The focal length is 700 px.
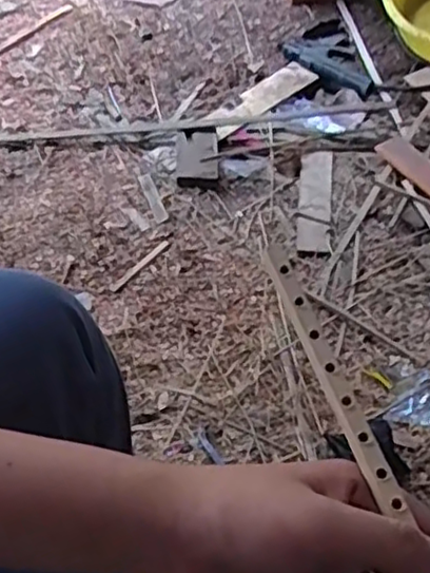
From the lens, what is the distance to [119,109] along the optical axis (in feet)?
4.306

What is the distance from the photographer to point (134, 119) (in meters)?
1.290

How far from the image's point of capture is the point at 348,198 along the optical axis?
1162 millimetres

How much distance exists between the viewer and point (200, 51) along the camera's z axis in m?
1.425

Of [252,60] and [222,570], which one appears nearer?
[222,570]

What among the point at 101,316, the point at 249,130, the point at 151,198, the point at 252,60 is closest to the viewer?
the point at 101,316

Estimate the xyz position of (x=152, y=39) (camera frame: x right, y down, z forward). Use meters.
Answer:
(-0.123, -0.459, 1.432)

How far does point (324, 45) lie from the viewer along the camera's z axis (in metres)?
1.424

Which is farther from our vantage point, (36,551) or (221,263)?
(221,263)

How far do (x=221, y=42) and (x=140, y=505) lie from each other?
1.282 m

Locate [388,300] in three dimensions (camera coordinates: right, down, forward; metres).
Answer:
(0.246, 0.024, 1.019)

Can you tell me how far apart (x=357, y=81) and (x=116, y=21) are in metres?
0.486

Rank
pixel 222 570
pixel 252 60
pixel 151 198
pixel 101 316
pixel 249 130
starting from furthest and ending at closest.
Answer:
1. pixel 252 60
2. pixel 249 130
3. pixel 151 198
4. pixel 101 316
5. pixel 222 570

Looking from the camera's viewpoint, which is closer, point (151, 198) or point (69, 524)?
point (69, 524)

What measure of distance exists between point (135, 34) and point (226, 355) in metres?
0.773

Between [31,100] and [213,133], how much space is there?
1.107 ft

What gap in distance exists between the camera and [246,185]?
119.0cm

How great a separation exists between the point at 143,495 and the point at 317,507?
7.4 centimetres

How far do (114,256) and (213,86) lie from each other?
47.2 cm

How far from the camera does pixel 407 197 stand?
3.734ft

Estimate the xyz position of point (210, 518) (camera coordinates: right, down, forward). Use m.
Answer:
(-0.002, 0.096, 0.278)

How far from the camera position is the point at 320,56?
141.2cm

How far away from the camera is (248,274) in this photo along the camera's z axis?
3.440 feet
